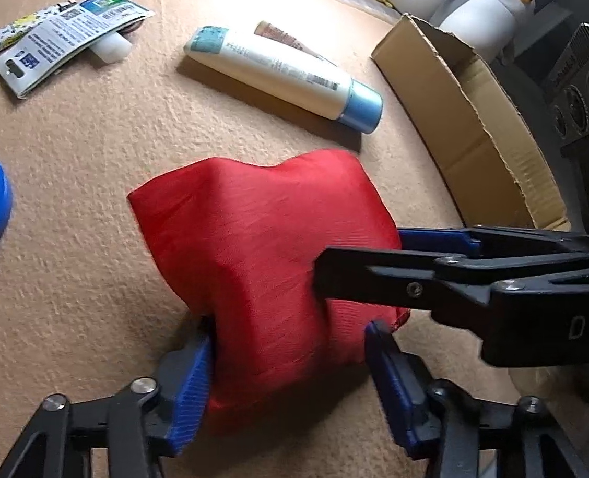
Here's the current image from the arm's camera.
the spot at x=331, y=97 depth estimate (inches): 7.8
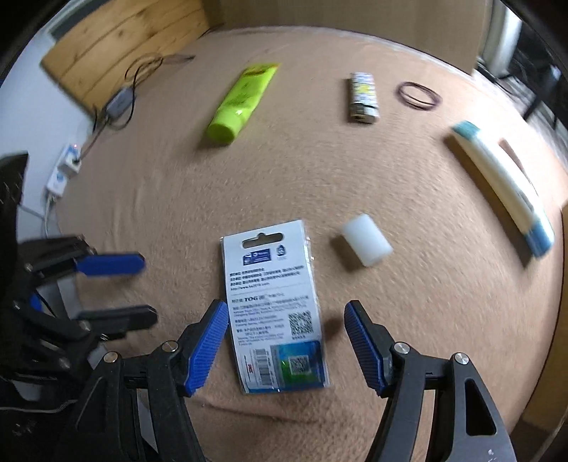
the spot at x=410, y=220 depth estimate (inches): 5.3
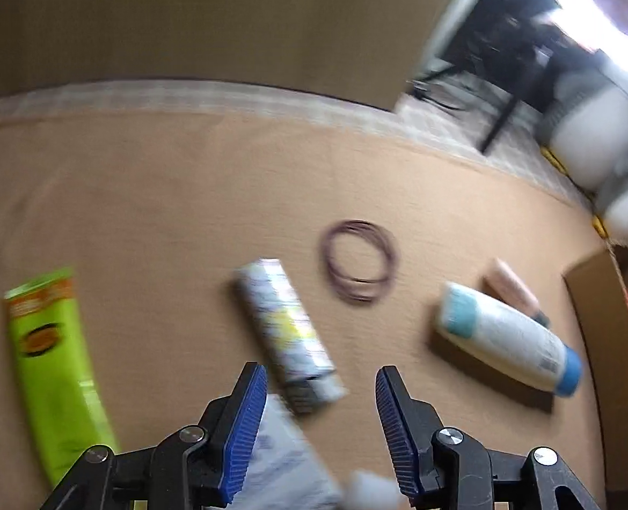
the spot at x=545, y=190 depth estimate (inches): 14.0
